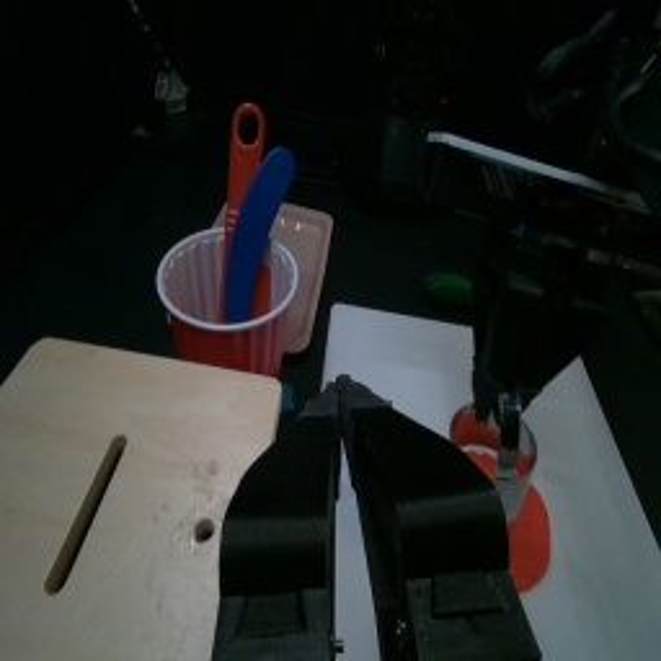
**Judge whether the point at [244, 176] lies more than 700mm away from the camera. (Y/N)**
N.

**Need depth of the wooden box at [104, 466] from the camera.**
About 187mm.

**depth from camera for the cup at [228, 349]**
The cup at [228, 349] sits about 253mm away.

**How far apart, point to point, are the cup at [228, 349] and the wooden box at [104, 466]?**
Looks like 87mm.

